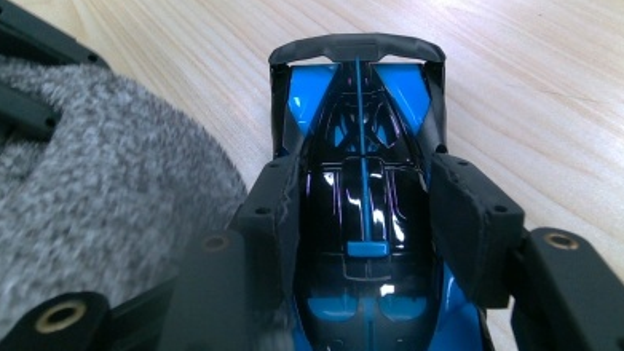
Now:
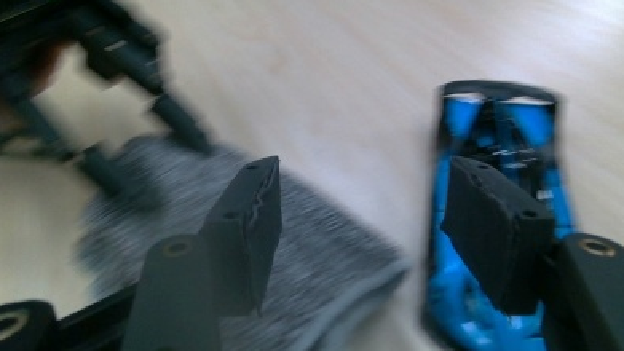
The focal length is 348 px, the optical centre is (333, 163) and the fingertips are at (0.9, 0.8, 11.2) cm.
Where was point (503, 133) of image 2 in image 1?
[367, 115]
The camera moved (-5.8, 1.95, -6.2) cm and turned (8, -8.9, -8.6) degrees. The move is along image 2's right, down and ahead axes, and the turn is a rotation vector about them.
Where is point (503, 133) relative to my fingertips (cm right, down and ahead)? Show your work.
Match in image 1: (367, 115)
Lens distortion: small
Without the rotation = (367, 115) rotated by (-8, 8.9, 8.6) degrees = (426, 173)
Parallax in x = 426 − 503 = -77 px
Pixels from centre = 426 − 333 = 93 px
Depth = (focal length × move right − pixels from centre × move ahead) ÷ parallax = (348 × (-5.8) − 93 × (-6.2)) ÷ (-77) = (-2018.4 − (-576.6)) ÷ (-77) = -1441.8 ÷ (-77) = 18.7 cm
Right of the camera = (x − centre x) × depth ÷ focal length = (503 − 333) × 18.7 ÷ 348 = 9.1 cm
Down from the camera = (y − centre y) × depth ÷ focal length = (133 − 163) × 18.7 ÷ 348 = -1.6 cm
Offset = (right, down, depth) − fingertips = (9.1, -1.6, 18.7) − (0.9, 0.8, 11.2) = (8.2, -2.4, 7.5) cm
Is that point where the fingertips would close? no
